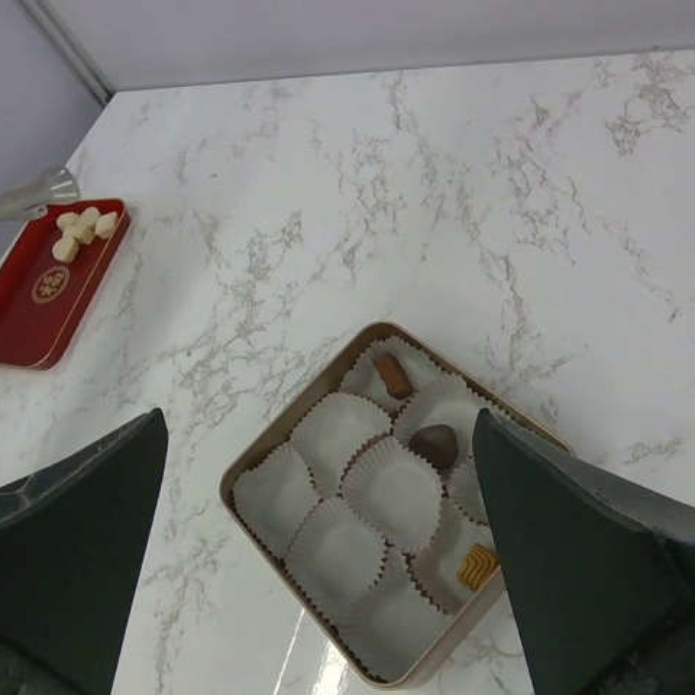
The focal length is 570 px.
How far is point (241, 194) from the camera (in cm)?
65.1
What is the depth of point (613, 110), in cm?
52.6
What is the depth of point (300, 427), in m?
0.442
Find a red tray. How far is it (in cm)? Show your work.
Location: (26, 317)
Opposite edges: (0, 364), (95, 200)
Size in pixels = sqrt((95 - 0)^2 + (364 - 200)^2) = 190 px
Real size: about 23.4 cm
Depth = focal length * real size / size in pixels = 570 * 23.4 / 190 = 70.2 cm
